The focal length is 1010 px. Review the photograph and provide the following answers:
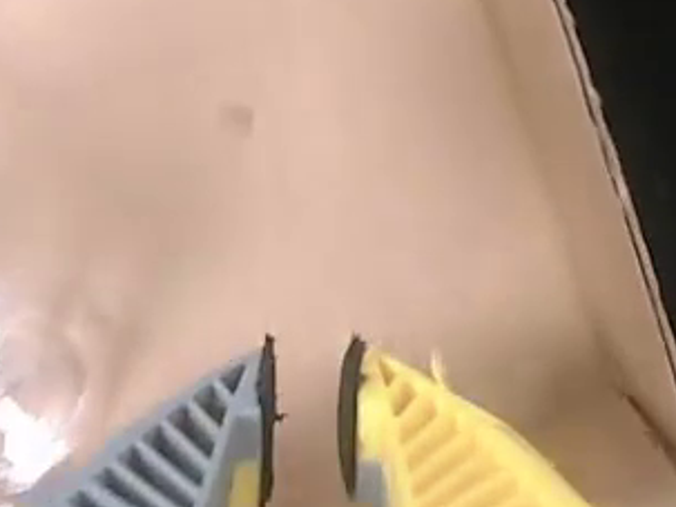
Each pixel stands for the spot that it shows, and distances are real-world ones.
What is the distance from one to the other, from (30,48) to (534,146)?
95mm

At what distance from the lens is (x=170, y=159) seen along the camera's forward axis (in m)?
0.19

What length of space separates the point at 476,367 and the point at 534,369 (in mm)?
11

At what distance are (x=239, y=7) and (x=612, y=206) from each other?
0.08 meters

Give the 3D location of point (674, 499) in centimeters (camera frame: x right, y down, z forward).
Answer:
(4.8, 3.5, 14.2)

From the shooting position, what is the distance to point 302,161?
7.34 inches

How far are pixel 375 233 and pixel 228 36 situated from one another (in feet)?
0.15

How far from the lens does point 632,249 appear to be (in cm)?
13.4

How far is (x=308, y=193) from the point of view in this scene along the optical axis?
0.613 feet

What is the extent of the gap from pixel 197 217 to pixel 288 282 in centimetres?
2.1

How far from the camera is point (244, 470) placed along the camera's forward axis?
11.6cm

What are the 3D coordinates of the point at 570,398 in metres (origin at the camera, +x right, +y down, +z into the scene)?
(0.043, 0.027, 0.185)

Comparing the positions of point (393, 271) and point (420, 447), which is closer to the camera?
point (420, 447)

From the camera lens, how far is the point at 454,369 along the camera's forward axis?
0.19 metres

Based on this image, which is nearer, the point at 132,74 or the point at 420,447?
the point at 420,447

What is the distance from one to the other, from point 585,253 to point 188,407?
3.21 inches

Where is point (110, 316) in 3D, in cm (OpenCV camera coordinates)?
(-4.3, 1.2, 19.3)

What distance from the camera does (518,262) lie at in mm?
184

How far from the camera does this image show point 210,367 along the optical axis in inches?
7.55

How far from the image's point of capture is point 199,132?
0.617 feet
